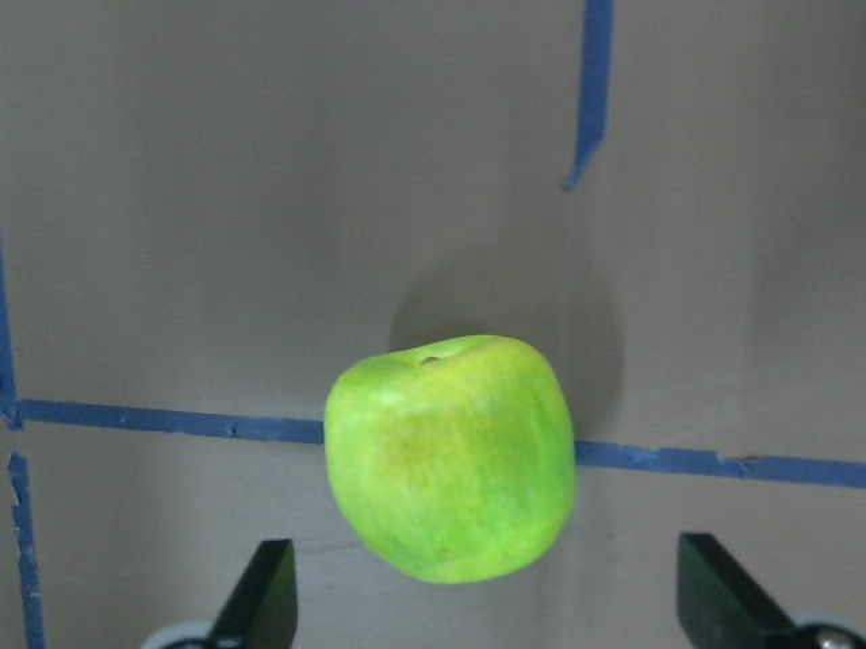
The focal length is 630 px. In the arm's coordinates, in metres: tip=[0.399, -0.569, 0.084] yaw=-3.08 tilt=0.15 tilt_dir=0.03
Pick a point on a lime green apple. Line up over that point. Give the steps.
Lime green apple: pixel (448, 457)
Going straight down, the gripper lands at: (489, 507)
Gap right in the image ≈ -0.012 m
Gap up in the image ≈ 0.016 m
Image right, in the arm's axes = (cos(yaw), sin(yaw)) = (cos(-3.08), sin(-3.08)) = (-0.998, -0.062)
Image up, in the arm's axes = (-sin(yaw), cos(yaw)) = (0.062, -0.998)
Move = gap right × image right + gap up × image up = -0.012 × (-0.998, -0.062) + 0.016 × (0.062, -0.998) = (0.013, -0.015) m
Target = tip + move = (0.399, -0.569) + (0.013, -0.015) = (0.412, -0.584) m
Distance to move = √(0.013² + (-0.015)²) = 0.01985 m
Lined up to begin with (within 0.02 m)? 0.01985 < 0.02, so yes
